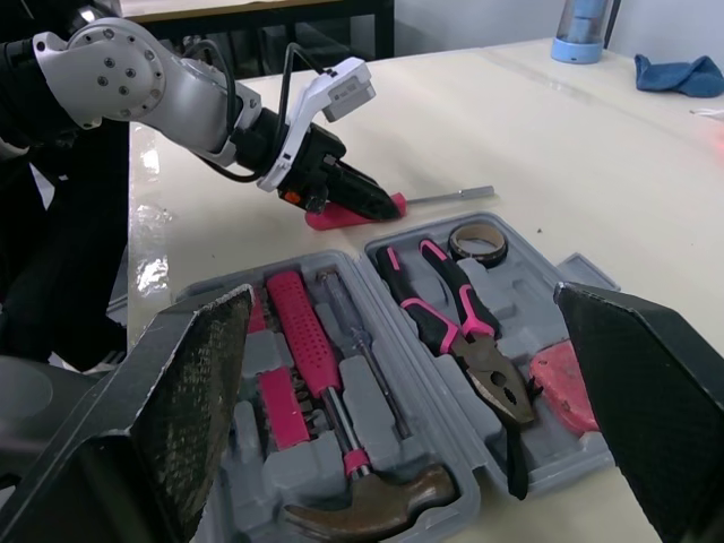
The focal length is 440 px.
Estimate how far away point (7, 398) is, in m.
0.320
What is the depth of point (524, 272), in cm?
30.5
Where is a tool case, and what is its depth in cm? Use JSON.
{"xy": [458, 434], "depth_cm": 21.6}
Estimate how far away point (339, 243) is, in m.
0.354
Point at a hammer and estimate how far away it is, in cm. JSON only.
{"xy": [382, 508], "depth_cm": 19.3}
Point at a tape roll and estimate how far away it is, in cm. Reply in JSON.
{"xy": [487, 232], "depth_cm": 33.7}
